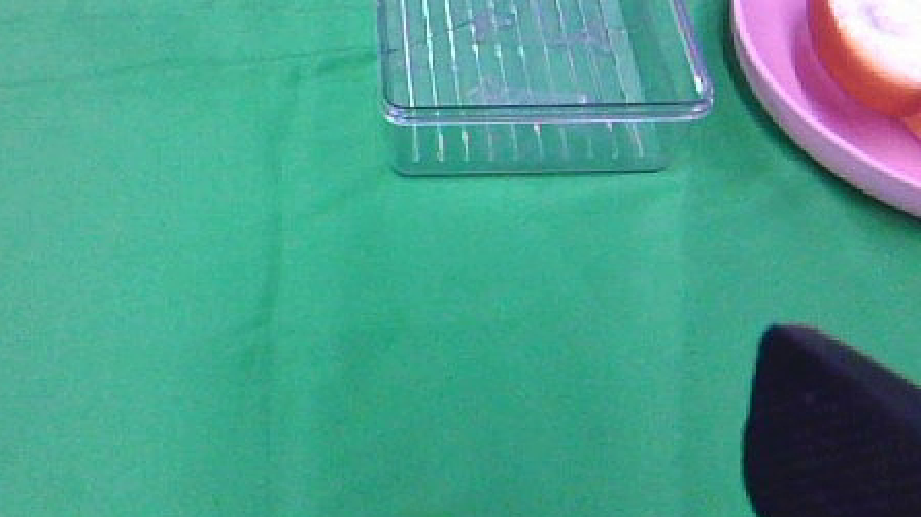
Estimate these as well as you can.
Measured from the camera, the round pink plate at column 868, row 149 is 0.446 m away.
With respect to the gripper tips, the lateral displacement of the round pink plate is 0.234 m right.
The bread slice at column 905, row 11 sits 0.424 m from the gripper's fingertips.
